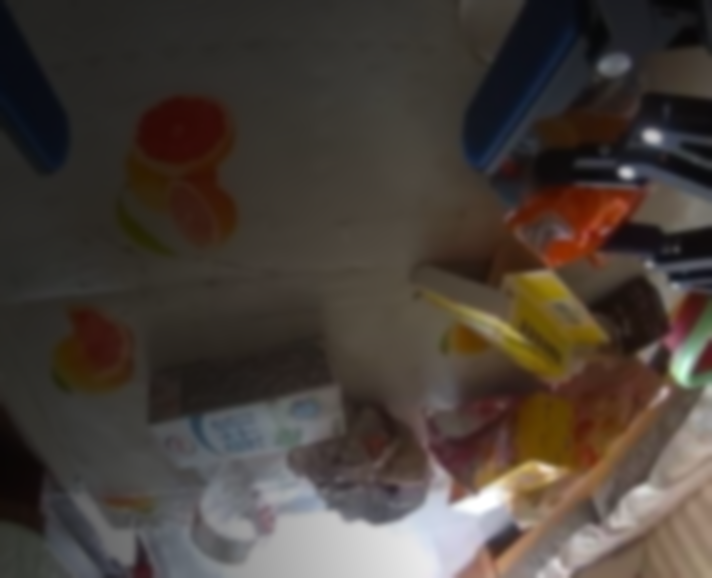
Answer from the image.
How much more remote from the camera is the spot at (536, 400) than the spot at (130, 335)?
Roughly 0.3 feet farther from the camera.
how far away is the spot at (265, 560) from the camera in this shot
Depth: 5.4 feet.
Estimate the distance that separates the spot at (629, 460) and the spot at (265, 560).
My estimate is 4.5 feet.
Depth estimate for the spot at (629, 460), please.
I'd say 4.2 feet.
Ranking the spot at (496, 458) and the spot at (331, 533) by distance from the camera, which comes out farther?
The spot at (331, 533) lies farther out.
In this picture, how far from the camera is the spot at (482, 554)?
I'd say 7.1 feet.
